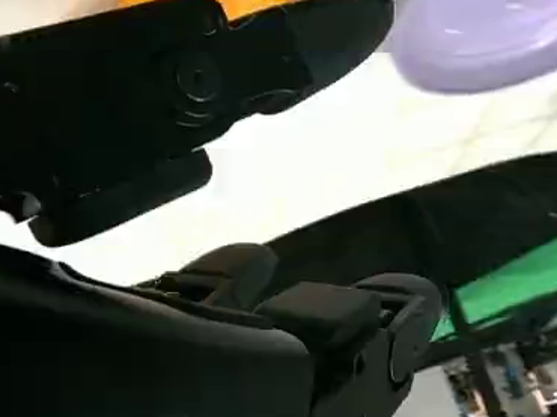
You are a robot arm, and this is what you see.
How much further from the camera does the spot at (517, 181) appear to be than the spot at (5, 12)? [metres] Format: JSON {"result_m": 0.683}
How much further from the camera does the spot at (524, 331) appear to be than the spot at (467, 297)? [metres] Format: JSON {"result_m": 0.480}
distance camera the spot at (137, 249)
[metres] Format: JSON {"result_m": 0.519}
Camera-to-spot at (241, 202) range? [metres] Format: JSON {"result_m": 0.490}
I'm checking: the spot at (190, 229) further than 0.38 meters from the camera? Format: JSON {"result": true}
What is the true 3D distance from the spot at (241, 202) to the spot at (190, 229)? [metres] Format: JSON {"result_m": 0.055}
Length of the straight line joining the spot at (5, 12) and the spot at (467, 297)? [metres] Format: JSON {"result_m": 0.797}
